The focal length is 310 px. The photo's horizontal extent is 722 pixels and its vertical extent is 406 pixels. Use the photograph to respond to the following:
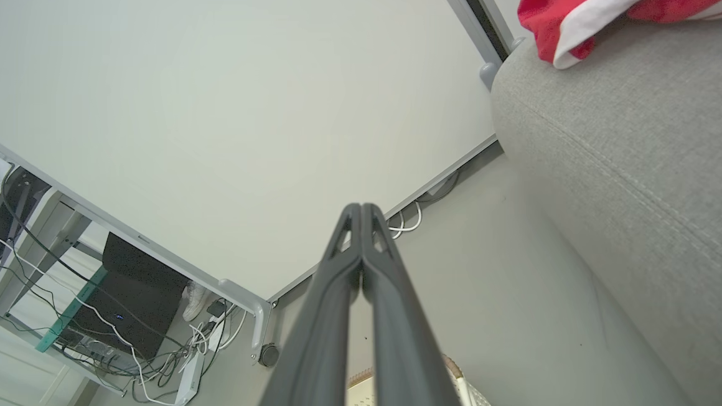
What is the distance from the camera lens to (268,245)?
0.912 metres

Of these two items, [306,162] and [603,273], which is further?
[306,162]

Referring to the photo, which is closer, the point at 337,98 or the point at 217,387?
the point at 337,98

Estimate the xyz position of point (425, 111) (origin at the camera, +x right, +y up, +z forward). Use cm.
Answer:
(15.2, 21.6, 71.7)

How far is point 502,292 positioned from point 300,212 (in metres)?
0.537

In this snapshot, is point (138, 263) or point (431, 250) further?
point (138, 263)

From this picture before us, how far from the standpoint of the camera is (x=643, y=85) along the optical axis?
0.216 m

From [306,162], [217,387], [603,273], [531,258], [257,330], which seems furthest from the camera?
[217,387]

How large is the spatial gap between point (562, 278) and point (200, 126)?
0.803 meters

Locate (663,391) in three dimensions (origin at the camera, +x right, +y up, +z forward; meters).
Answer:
(0.373, -0.233, 0.351)

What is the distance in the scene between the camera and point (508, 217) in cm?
67.8

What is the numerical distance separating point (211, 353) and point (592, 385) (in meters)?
1.343

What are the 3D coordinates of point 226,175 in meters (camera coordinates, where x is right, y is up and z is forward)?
(-0.343, 0.069, 0.774)

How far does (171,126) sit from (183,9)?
9.94 inches

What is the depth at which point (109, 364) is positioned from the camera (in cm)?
165.3

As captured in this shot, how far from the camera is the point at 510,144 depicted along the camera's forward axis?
403mm

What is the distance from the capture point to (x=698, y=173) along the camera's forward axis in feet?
0.544

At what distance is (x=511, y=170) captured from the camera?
76.0 cm

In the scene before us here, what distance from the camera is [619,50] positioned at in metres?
0.248

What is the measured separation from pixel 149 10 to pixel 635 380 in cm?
99.3

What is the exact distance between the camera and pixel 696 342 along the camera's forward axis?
0.169 m

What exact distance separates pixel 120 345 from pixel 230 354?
0.951 m

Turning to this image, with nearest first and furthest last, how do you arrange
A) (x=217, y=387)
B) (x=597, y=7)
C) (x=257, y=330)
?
(x=597, y=7) < (x=257, y=330) < (x=217, y=387)
